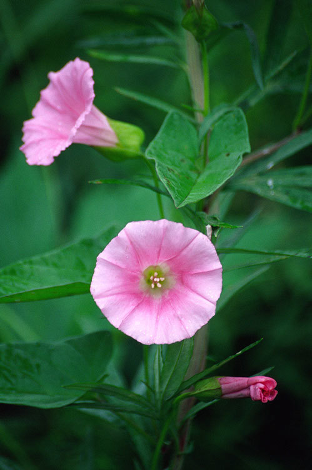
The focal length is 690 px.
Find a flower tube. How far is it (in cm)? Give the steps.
Position in the image: (235, 388)
Edge pixels: (180, 395), (275, 387)
Apparent size = sqrt((275 - 180)^2 + (395 - 387)^2) = 95 px
Actual size ≈ 3.6 cm
Depth = focal length * actual size / apparent size = 690 * 3.6 / 95 = 26.1 cm
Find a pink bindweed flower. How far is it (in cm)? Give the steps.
Position in the image: (158, 280)
Edge pixels: (90, 285), (221, 277)
Apparent size = sqrt((221 - 90)^2 + (285 - 277)^2) = 131 px
Actual size ≈ 4.9 cm
Depth = focal length * actual size / apparent size = 690 * 4.9 / 131 = 25.8 cm
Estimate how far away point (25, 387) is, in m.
0.286
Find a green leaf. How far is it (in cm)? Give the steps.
Position in the image: (186, 155)
Edge pixels: (158, 174), (247, 130)
Apparent size = sqrt((247 - 158)^2 + (174 - 130)^2) = 99 px
Actual size ≈ 3.8 cm
Depth = focal length * actual size / apparent size = 690 * 3.8 / 99 = 26.5 cm
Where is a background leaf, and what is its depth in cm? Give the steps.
Position in the image: (132, 59)
Edge pixels: (87, 52), (178, 64)
Apparent size = sqrt((178 - 87)^2 + (64 - 52)^2) = 92 px
Actual size ≈ 4.5 cm
Depth = focal length * actual size / apparent size = 690 * 4.5 / 92 = 33.8 cm
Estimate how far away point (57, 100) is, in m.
0.310
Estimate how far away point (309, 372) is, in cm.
46.1
